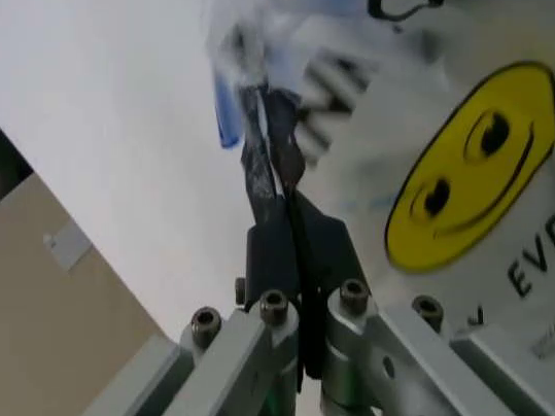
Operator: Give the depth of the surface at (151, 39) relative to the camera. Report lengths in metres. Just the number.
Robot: 0.405
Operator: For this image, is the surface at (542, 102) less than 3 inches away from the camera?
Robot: No.
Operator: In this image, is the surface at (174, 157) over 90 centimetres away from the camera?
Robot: No.
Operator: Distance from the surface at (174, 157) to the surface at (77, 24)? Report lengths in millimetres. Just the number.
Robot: 207
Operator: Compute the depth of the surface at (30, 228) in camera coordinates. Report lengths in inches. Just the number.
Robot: 71.3
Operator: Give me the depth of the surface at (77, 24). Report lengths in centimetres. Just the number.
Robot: 47.1
